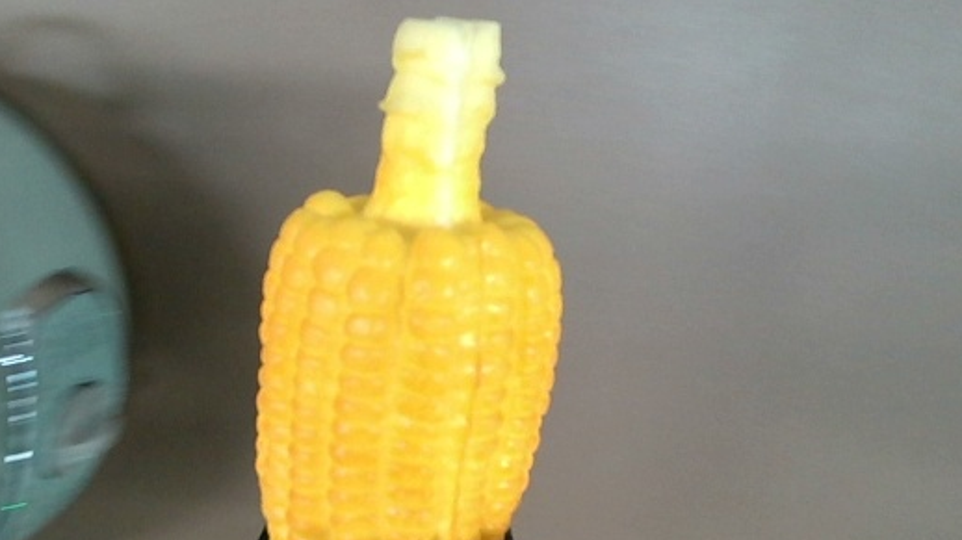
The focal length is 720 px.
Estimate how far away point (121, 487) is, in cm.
40.2
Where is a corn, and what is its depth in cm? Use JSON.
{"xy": [407, 450], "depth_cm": 10.9}
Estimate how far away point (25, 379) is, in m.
0.267
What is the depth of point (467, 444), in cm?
11.1
